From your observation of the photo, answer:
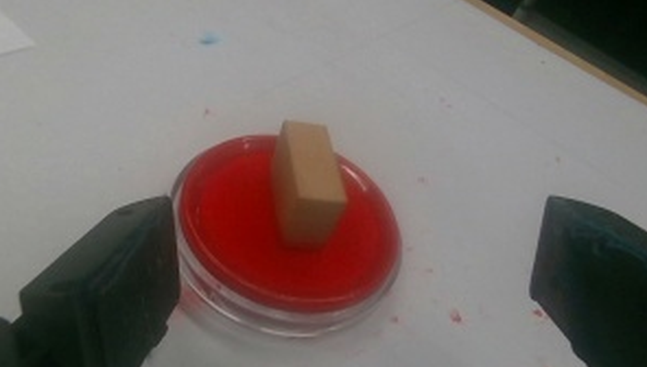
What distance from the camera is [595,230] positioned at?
0.272 feet

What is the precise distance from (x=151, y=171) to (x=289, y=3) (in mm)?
182

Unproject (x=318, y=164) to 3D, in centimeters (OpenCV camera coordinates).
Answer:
(-0.2, -0.5, 14.3)

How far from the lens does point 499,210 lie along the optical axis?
224mm

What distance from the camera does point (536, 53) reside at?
0.393 meters

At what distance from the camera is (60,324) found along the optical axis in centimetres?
6.2

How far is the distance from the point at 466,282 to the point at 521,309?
0.023 metres

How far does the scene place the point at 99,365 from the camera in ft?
0.213

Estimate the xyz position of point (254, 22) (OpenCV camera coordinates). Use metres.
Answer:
(-0.040, -0.092, 0.277)

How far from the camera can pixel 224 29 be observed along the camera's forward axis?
0.261 metres

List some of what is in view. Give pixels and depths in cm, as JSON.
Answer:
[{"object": "wooden stamp block", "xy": [309, 180], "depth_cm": 13.7}, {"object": "shallow dish", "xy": [287, 243], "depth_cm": 14.6}]

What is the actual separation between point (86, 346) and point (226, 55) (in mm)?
200

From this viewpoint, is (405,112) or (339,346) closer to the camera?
(339,346)

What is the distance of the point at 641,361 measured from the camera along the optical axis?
71 millimetres

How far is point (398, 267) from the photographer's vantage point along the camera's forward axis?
0.157m

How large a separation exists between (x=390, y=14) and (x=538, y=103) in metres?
0.122

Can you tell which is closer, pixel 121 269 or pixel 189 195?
pixel 121 269

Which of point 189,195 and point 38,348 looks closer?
point 38,348
